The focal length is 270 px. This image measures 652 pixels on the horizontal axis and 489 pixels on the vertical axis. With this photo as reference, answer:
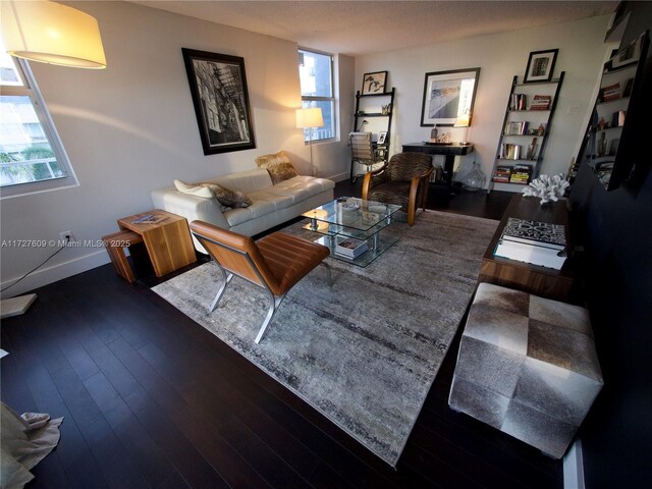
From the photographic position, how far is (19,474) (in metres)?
1.08

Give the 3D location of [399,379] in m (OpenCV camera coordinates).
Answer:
(0.40, 0.73, 1.44)

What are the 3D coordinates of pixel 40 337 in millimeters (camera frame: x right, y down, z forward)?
(-2002, 653, 1870)

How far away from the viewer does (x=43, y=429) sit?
50.4 inches

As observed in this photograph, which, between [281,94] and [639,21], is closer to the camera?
[639,21]

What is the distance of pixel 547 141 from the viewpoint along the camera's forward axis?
412 centimetres

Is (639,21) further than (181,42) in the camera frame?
No

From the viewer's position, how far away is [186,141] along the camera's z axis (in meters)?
3.17

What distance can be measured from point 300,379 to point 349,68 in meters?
5.76

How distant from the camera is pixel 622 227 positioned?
1201mm

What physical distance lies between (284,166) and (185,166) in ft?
4.44

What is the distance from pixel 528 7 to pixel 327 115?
10.6 ft

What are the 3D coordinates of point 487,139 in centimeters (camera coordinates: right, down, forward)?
(274, -179, 453)

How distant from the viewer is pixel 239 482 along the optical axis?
3.56ft

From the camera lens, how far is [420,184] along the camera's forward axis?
10.8ft

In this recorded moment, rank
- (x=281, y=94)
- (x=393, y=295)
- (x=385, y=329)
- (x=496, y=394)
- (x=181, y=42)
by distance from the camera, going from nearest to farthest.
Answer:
(x=496, y=394), (x=385, y=329), (x=393, y=295), (x=181, y=42), (x=281, y=94)

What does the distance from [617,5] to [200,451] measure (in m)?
5.44

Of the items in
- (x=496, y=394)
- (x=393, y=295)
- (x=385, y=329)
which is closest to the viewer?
(x=496, y=394)

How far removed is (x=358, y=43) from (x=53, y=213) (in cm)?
458

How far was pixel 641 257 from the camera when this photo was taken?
3.12 ft

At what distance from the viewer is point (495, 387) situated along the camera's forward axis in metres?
1.10

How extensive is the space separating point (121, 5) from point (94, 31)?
162 cm
